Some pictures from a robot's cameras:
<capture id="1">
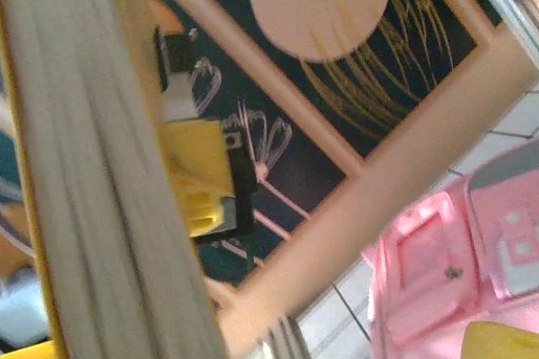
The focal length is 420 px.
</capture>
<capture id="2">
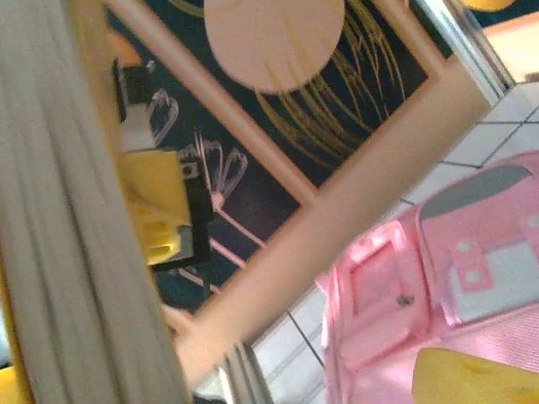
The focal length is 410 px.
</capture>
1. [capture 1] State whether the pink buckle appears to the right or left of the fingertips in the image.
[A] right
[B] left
[A] right
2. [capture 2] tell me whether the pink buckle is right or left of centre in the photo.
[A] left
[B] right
[B] right
